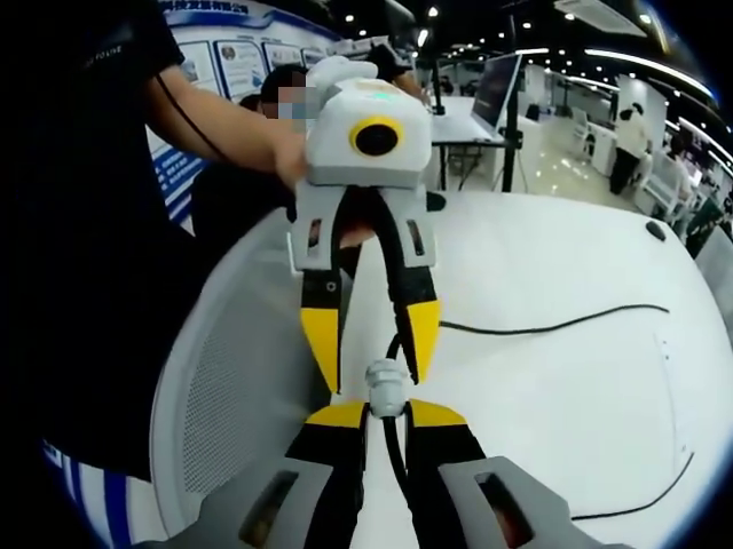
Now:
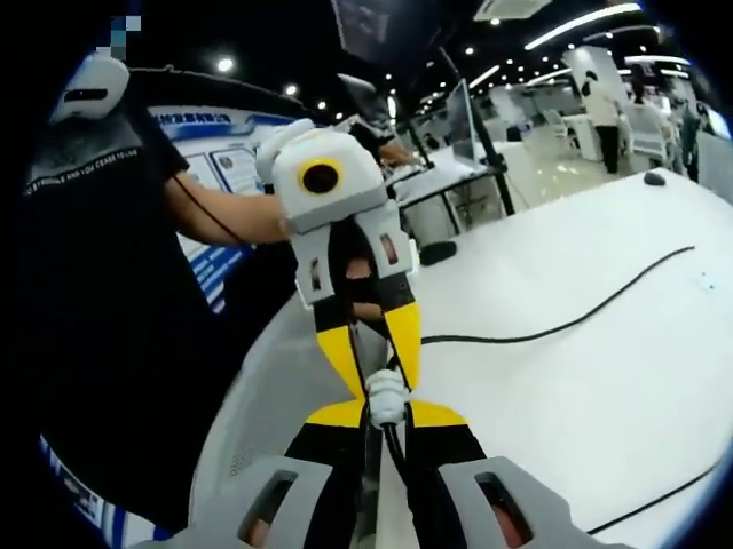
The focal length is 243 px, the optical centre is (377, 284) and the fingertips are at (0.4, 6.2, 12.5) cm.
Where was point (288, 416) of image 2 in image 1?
[243, 356]
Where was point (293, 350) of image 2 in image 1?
[254, 284]
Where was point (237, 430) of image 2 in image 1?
[194, 367]
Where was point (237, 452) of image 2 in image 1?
[193, 390]
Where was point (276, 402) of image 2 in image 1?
[233, 339]
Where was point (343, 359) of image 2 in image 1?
[322, 337]
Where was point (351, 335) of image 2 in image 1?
[339, 319]
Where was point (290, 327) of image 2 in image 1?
[253, 260]
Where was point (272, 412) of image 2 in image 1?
[228, 350]
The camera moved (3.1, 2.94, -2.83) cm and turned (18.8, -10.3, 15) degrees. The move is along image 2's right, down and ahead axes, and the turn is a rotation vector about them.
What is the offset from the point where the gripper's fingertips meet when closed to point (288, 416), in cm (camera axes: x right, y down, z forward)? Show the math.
Match in image 1: (243, 356)
Lens distortion: too large to triangulate
Estimated depth ≈ 24.8 cm
Right of the camera ≈ -10.8 cm
Down from the camera ≈ 16.0 cm
From the fingertips = (right, down, depth) − fingertips = (-10.8, 16.0, 24.8) − (0.4, 6.2, 12.5) = (-11.2, 9.8, 12.3) cm
Between the fingers? no
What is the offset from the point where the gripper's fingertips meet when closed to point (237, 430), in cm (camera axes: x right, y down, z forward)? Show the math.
Match in image 1: (194, 367)
Lens distortion: large, but it has little effect on this depth
With the camera's turn undone = (194, 367) rotated by (-18.8, 10.3, -15) degrees = (264, 501)
Disparity in y = 501 − 430 = 71 px
Pixels from centre = 501 − 284 = 217 px
Depth = (focal length × move down − pixels from centre × move ahead) ÷ disparity = (243 × 2.94 − 217 × (-2.83)) ÷ 71 = (714.42 − (-614.11)) ÷ 71 = 1328.53 ÷ 71 = 18.7 cm
Right of the camera ≈ -14.5 cm
Down from the camera ≈ 15.2 cm
From the fingertips = (right, down, depth) − fingertips = (-14.5, 15.2, 18.7) − (0.4, 6.2, 12.5) = (-14.9, 9.0, 6.2) cm
Between the fingers? no
